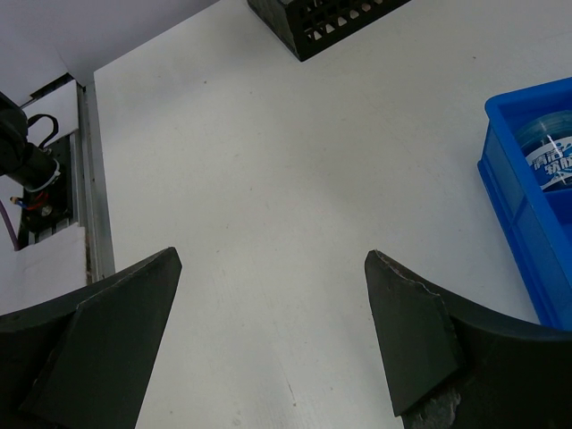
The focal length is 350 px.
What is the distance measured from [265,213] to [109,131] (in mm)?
375

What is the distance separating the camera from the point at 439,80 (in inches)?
17.27

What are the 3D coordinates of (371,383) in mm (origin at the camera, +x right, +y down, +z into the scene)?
(71, 138, 292)

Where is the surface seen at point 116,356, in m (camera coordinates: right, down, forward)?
(-0.048, 0.038, 0.097)

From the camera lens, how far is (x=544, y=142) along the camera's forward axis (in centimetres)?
28.3

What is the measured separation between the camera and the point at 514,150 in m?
0.267

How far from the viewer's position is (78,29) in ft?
2.327

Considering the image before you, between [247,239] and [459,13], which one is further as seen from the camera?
[459,13]

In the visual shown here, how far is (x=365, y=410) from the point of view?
283mm

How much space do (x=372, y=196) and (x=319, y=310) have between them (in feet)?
0.450

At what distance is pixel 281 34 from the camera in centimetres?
56.5

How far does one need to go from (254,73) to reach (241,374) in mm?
450

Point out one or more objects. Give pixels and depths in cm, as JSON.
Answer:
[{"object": "aluminium rail", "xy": [94, 197], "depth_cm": 53.3}, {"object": "desk", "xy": [268, 179], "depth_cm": 44.2}]

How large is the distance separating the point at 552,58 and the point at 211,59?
510mm

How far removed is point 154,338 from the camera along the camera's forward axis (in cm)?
12.5

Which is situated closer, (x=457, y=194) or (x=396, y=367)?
(x=396, y=367)

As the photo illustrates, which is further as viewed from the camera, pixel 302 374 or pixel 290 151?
pixel 290 151

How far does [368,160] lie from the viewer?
1.344ft
